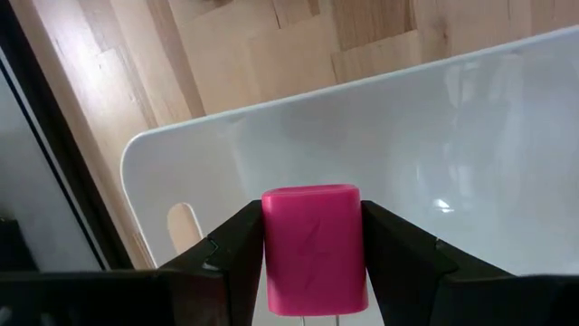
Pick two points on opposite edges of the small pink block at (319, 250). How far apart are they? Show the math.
True size: about 3.0 cm
Edges: (265, 254), (363, 248)
Size in pixels = sqrt((363 - 265)^2 + (254 - 248)^2) = 98 px
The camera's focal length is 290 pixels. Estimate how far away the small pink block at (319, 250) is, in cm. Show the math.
Depth = focal length * true size / size in pixels = 290 * 3.0 / 98 = 8.9 cm
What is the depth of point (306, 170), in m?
0.18
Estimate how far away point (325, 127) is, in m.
0.17
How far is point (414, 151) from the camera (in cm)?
15.7
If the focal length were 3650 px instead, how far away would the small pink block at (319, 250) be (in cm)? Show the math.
Depth = focal length * true size / size in pixels = 3650 * 3.0 / 98 = 111.7 cm
